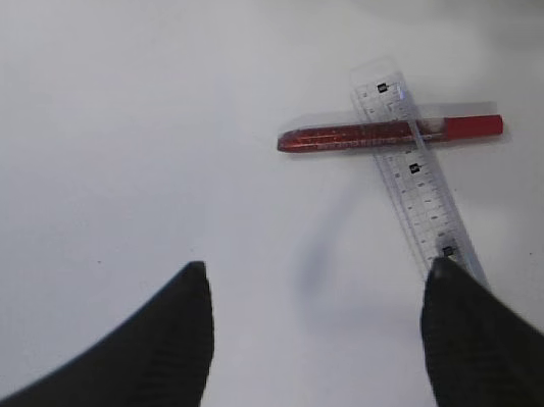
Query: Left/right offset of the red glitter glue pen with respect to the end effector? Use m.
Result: 0.047 to the right
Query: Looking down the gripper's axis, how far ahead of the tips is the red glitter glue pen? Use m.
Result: 0.170
